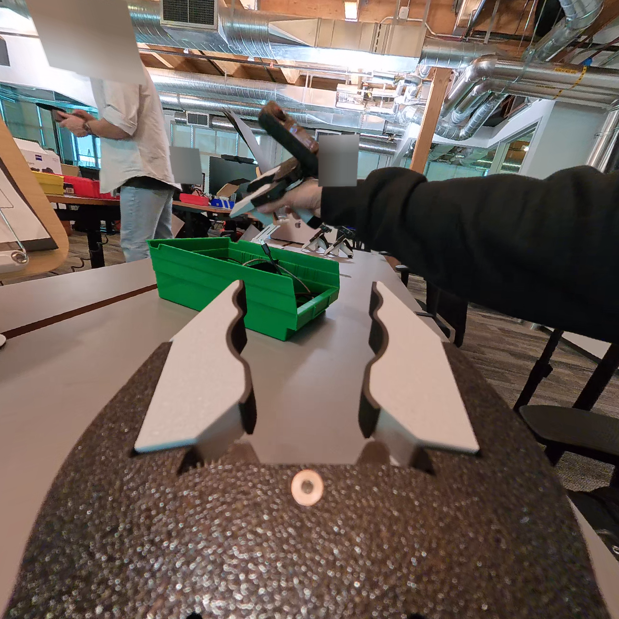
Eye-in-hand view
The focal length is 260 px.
What's the range from the camera to the surface at (536, 7) in metres? Roughly is fine. 2.7
What is the depth value of the surface at (421, 99) in metres? Roughly is fine. 4.0
How far do you reckon the surface at (561, 132) is from the surface at (95, 423) in metres? Roughly is fine. 4.6
How far do you reckon the surface at (500, 27) is from the surface at (536, 7) in metres? Roughly is fine. 0.3
Relative to the surface at (372, 370), how far back does the surface at (561, 132) sit in metres? Roughly is fine. 2.9
The surface at (421, 99) to the surface at (539, 63), how far in metres? Roughly is fine. 1.9
From the camera's point of view, is the surface at (539, 63) more than 6 m away? (yes/no) No.
depth of the surface at (500, 27)
[metres] Roughly is fine. 2.9
